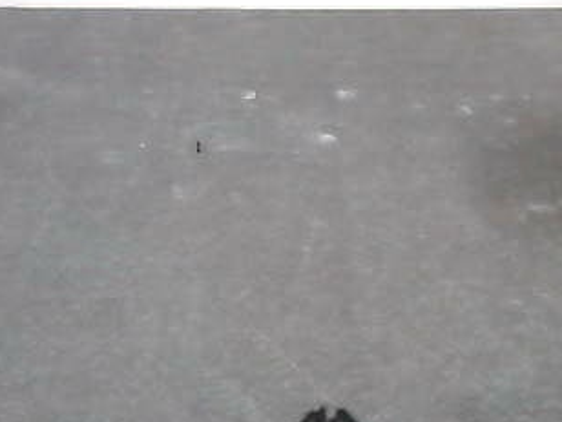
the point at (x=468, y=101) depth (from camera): 55.0 cm
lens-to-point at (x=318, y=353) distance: 32.1 cm
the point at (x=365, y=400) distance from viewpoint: 29.8 cm
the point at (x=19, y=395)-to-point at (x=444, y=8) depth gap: 42.9 cm
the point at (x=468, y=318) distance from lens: 33.9 cm
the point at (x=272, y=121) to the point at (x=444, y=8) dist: 28.6 cm
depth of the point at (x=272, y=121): 52.0 cm
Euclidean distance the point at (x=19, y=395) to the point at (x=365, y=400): 12.6 cm
